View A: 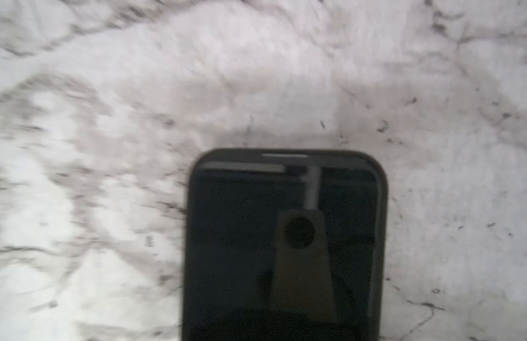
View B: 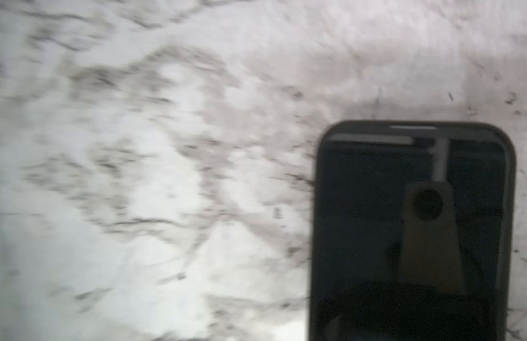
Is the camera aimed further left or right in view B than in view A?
left
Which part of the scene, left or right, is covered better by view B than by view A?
left
